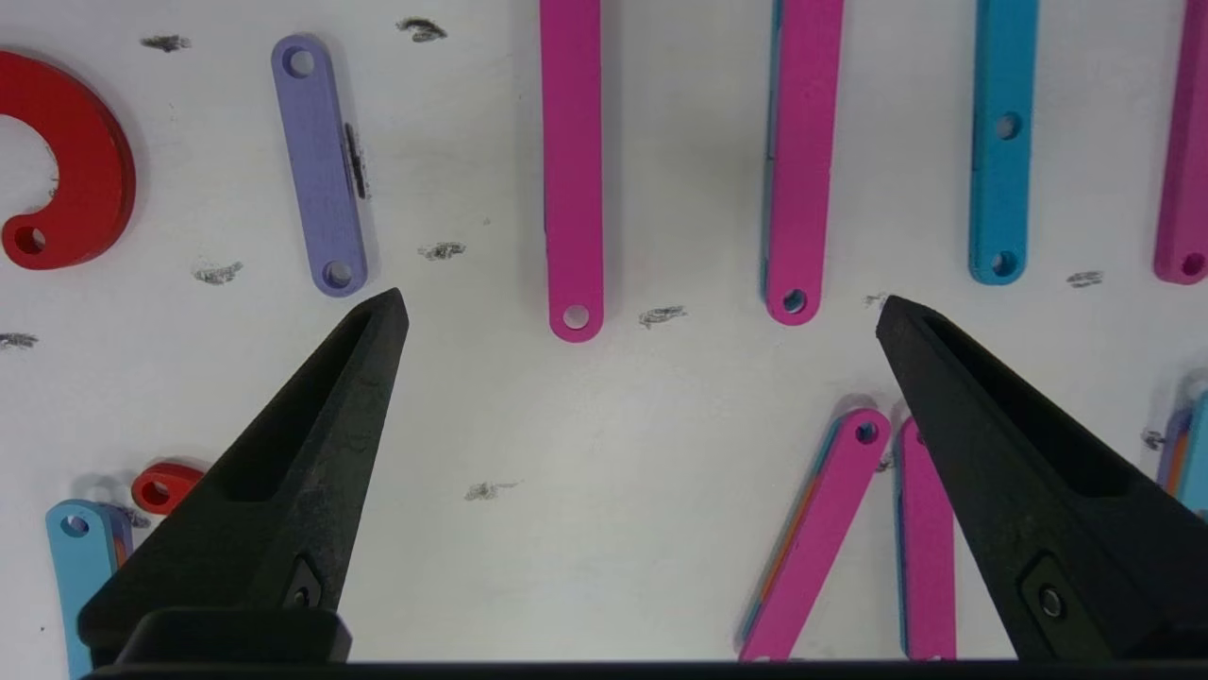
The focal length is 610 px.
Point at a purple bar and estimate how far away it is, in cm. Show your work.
Pixel: (320, 164)
Edge pixels: (291, 171), (350, 159)
Size in pixels = sqrt((350 - 291)^2 + (171 - 159)^2) = 60 px
Real size: about 2.0 cm
Depth = focal length * real size / size in pixels = 610 * 2.0 / 60 = 20.3 cm
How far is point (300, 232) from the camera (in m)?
0.22
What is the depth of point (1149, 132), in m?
0.23
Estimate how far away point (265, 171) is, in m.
0.21
